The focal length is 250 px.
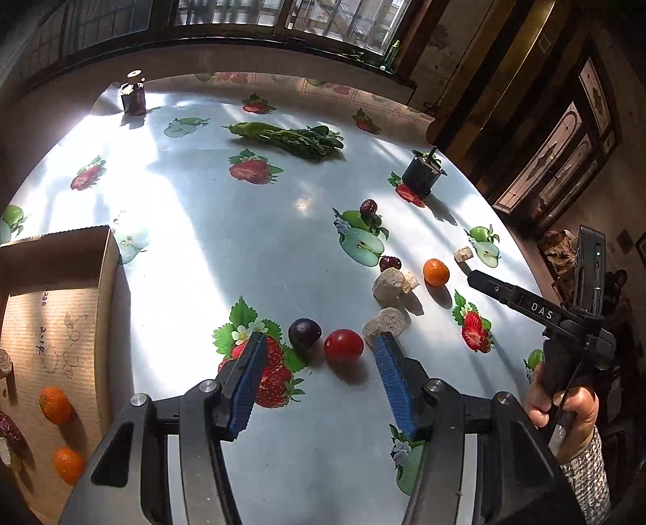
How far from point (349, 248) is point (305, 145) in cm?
19.4

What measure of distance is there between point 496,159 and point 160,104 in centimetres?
161.1

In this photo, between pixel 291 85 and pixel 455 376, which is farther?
pixel 291 85

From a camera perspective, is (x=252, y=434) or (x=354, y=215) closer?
(x=252, y=434)

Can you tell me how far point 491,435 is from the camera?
50 millimetres

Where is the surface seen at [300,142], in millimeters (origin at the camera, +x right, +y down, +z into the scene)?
(-33, -202, 351)

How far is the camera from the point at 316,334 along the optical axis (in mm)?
193

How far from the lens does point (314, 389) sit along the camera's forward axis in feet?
0.603

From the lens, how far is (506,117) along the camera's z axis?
2.777 ft

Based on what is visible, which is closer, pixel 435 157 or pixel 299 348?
pixel 299 348

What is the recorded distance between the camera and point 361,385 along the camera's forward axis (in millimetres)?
197

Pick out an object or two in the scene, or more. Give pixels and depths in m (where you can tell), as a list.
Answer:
- cardboard box [105, 282]
- red tomato-like fruit [343, 346]: 0.187 m
- dark bottle [133, 96]
- dark plum [305, 331]: 0.190 m

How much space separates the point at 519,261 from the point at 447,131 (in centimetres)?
118.6

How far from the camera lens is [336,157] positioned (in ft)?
1.287

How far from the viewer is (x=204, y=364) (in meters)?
0.168

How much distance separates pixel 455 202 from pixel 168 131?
562mm

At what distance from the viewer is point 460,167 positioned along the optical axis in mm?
1157

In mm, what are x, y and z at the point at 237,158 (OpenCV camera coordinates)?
(-122, -162, 316)
